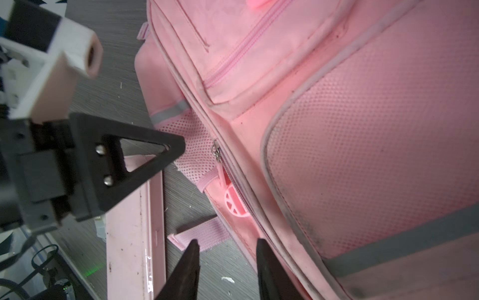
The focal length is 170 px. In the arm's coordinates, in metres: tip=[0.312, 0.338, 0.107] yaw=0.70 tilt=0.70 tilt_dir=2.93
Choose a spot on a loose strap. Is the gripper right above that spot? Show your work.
Loose strap: pixel (200, 234)
Where the gripper would land: (253, 222)
Error right in the picture ≈ -0.075 m
Error up in the picture ≈ -0.032 m
Picture right, in the arm's axes = (cos(yaw), sin(yaw)) = (cos(0.70), sin(0.70)) = (0.765, 0.644)
Picture up, in the arm's axes = (-sin(yaw), cos(yaw)) = (-0.644, 0.765)
Move = error right × picture right + error up × picture up = -0.075 × (0.765, 0.644) + (-0.032) × (-0.644, 0.765) = (-0.037, -0.073) m
Target = tip + move = (0.312, 0.338) + (-0.037, -0.073) = (0.275, 0.265) m
Length of the move = √((-0.037)² + (-0.073)²) = 0.082 m
Lined up (within 0.02 m)? 0.082 ≥ 0.02, so no
